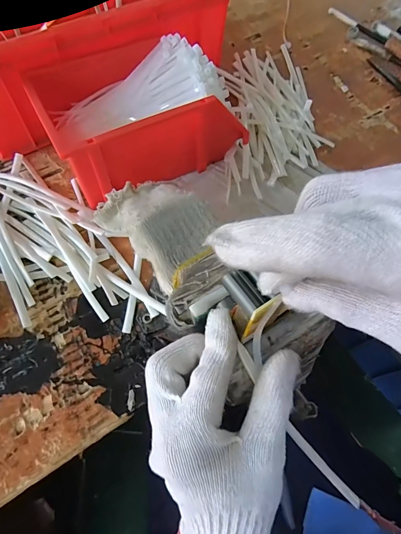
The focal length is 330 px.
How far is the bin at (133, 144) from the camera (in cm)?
44.1
